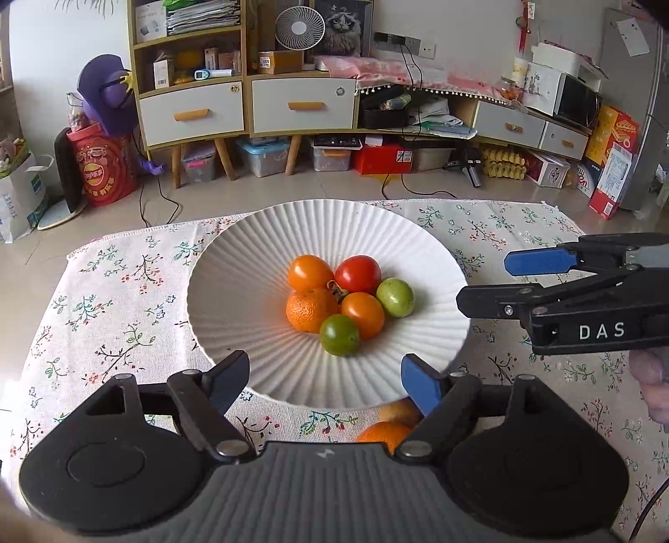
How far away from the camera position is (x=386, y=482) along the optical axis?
0.05 metres

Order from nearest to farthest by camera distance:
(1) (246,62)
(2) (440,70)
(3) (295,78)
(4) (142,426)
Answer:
1. (4) (142,426)
2. (1) (246,62)
3. (3) (295,78)
4. (2) (440,70)

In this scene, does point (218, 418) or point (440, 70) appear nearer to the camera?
point (218, 418)

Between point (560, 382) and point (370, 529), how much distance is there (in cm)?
26.2

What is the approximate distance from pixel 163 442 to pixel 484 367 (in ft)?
0.76

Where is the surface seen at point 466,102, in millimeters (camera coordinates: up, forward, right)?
(775, 1055, 597)

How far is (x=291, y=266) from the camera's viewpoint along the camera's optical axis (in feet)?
0.81

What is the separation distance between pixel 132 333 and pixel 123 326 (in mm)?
14

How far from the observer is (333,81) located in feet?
2.93

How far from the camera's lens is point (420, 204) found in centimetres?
37.8

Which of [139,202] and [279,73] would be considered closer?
[279,73]

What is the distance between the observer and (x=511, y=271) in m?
0.18

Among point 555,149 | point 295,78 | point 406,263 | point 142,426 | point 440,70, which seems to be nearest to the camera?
point 142,426

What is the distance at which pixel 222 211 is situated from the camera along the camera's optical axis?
37.82 inches

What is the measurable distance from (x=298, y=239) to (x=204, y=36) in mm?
1028

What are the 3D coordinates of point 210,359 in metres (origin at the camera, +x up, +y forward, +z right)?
(-0.043, 0.169, -0.066)

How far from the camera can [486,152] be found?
4.039 feet

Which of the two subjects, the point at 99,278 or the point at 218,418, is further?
the point at 99,278

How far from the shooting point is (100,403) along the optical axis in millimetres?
70

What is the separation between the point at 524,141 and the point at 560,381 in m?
1.46

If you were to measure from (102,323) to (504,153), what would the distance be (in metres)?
1.64

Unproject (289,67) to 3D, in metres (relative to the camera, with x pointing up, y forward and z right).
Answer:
(0.738, 0.860, -0.121)

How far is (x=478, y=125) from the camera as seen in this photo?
3.567 ft
